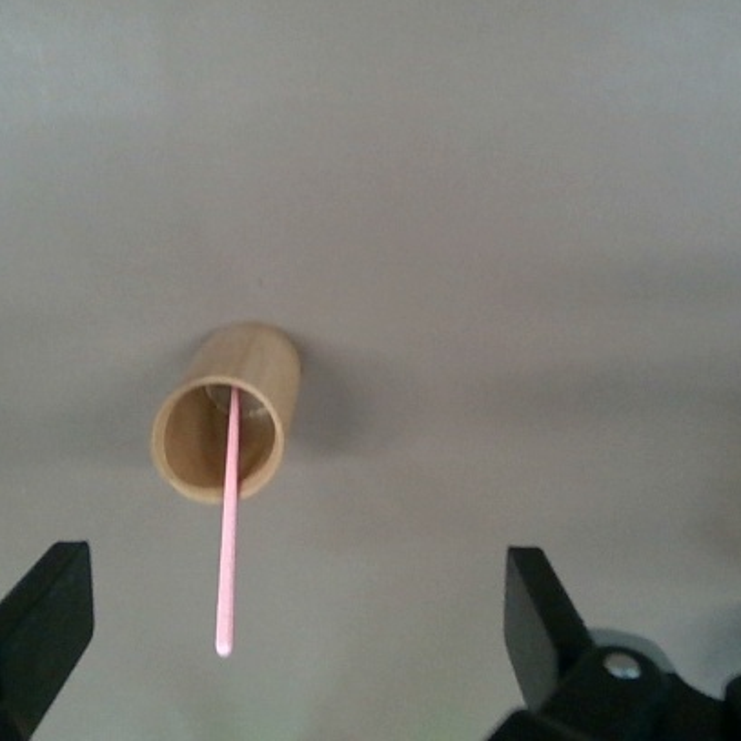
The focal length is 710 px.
Straight-line range from the fingertips to the pink chopstick: 9.6 inches.
